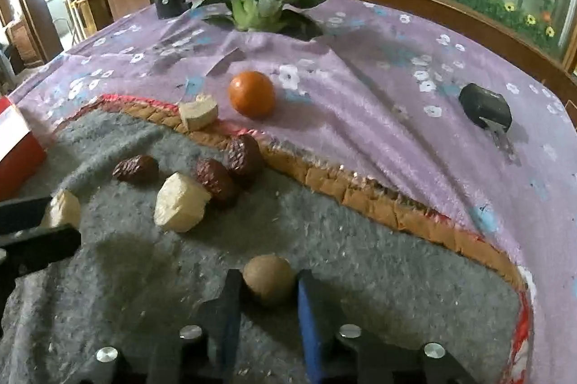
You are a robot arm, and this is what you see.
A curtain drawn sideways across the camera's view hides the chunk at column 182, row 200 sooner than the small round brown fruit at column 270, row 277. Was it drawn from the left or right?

left

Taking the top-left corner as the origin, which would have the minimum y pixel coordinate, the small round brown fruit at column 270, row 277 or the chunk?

the chunk

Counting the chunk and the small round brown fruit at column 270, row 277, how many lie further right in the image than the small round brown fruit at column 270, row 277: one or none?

none

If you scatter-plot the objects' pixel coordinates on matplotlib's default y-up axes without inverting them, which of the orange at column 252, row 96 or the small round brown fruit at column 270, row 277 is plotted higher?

the small round brown fruit

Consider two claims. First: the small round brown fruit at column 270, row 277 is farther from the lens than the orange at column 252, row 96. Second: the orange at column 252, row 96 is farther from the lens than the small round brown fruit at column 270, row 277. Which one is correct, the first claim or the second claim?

the second claim

